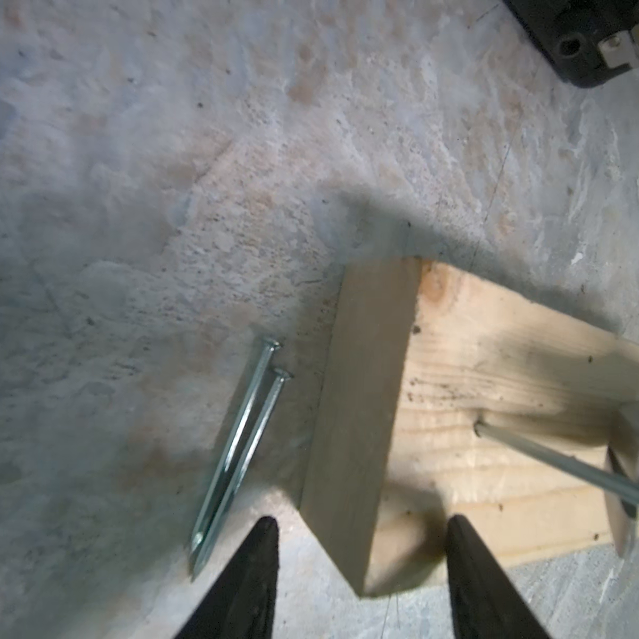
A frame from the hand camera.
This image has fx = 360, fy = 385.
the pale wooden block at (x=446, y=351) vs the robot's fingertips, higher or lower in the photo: Higher.
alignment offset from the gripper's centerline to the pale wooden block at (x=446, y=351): Right by 22 millimeters, up by 41 millimeters.
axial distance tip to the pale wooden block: 17 millimeters.
